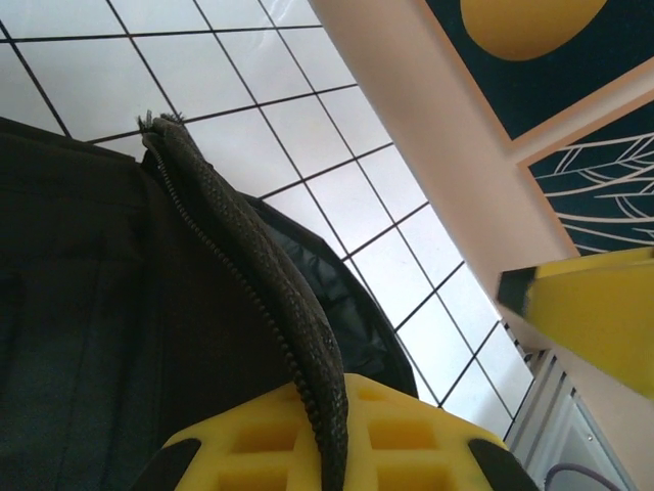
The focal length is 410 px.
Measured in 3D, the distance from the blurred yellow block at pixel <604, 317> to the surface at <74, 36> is 44 centimeters.
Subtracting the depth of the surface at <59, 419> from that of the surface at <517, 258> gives 38 centimeters.
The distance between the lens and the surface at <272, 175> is 44 centimeters.
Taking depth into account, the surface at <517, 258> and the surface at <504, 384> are 19 centimeters apart.
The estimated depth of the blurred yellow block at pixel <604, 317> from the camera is 10 centimeters.
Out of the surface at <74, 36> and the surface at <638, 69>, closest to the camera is the surface at <74, 36>.
